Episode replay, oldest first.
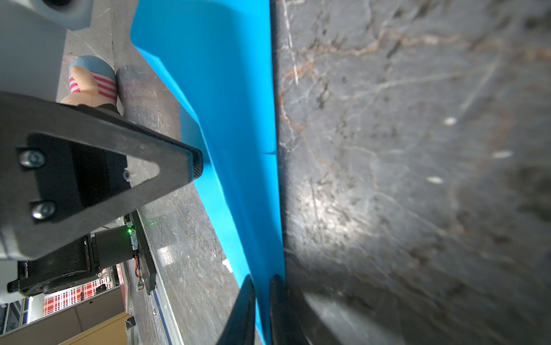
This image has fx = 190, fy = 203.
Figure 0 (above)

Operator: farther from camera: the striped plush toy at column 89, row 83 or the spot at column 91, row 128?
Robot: The striped plush toy at column 89, row 83
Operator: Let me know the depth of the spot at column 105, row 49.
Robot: 440 mm
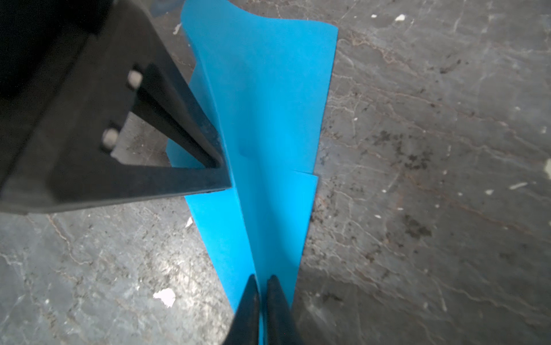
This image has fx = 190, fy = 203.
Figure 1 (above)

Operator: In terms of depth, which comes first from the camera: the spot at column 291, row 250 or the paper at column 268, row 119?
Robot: The spot at column 291, row 250
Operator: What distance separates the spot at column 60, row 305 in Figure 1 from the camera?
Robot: 116 mm
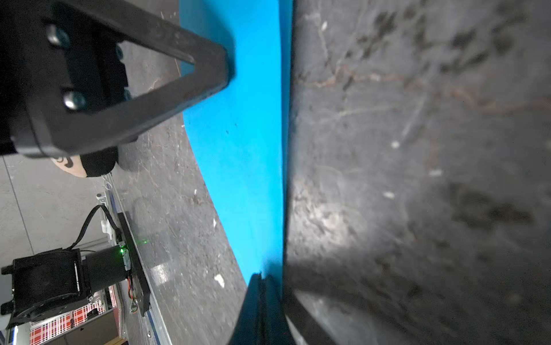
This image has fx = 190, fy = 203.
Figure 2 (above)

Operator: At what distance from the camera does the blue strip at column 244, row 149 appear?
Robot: 95 mm
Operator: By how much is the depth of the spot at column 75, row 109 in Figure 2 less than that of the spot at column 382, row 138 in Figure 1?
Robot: 33 mm
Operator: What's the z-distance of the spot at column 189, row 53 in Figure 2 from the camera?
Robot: 85 mm
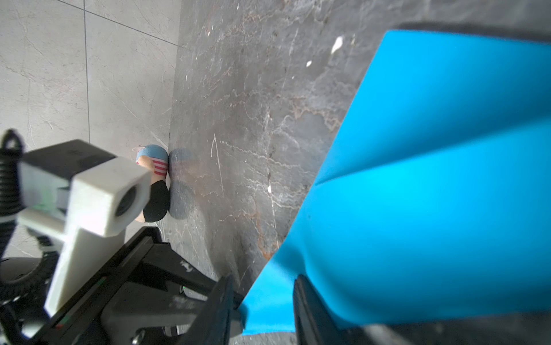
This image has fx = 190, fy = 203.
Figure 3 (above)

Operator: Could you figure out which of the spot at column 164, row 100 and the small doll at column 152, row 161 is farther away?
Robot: The spot at column 164, row 100
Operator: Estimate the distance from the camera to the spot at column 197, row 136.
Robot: 269 mm
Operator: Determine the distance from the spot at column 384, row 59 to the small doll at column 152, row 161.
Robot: 493 mm
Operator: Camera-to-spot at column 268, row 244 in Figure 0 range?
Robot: 88 mm
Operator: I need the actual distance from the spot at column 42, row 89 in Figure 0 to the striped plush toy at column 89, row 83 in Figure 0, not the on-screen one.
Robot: 306 mm
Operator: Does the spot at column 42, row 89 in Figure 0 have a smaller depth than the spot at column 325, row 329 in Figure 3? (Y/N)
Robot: N
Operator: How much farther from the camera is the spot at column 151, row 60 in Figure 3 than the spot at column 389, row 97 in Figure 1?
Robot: 381 mm
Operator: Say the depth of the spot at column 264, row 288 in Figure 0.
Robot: 87 mm
